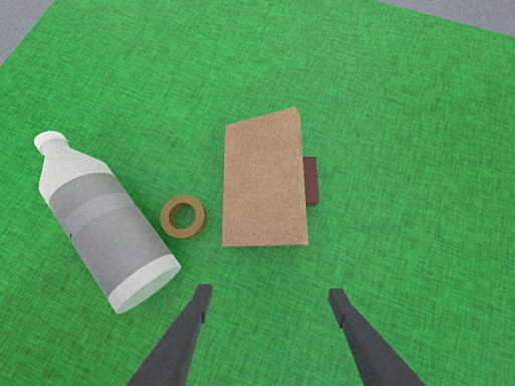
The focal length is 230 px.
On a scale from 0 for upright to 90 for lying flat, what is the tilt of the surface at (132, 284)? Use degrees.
about 85 degrees
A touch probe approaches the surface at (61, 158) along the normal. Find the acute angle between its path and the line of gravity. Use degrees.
about 34 degrees
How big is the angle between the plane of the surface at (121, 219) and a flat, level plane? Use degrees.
about 44 degrees
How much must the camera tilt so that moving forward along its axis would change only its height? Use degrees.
about 15 degrees
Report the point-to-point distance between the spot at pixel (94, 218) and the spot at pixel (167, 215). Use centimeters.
about 7.2 centimetres
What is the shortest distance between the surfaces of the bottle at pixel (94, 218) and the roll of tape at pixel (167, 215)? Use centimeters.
about 0.8 centimetres
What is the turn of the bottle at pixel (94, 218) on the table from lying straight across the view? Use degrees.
about 49 degrees
